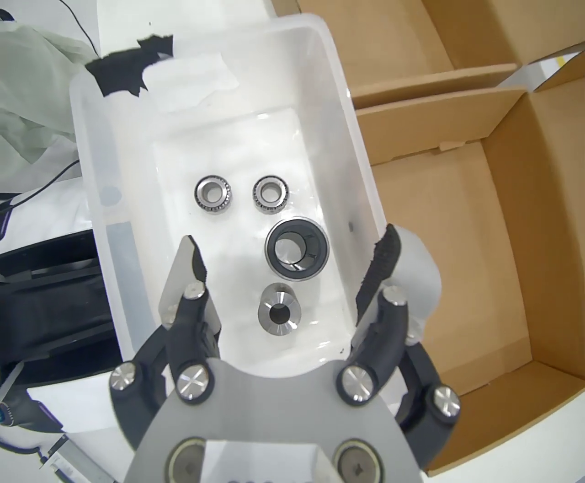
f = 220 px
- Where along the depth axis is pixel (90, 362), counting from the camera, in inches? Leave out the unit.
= 17.6
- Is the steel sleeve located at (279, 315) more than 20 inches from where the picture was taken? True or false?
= false
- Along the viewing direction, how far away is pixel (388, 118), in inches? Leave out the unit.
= 7.5
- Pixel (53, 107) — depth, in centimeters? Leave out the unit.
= 35.4
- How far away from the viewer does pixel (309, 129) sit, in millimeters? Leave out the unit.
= 239
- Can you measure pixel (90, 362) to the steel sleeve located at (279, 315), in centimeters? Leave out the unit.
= 54.1
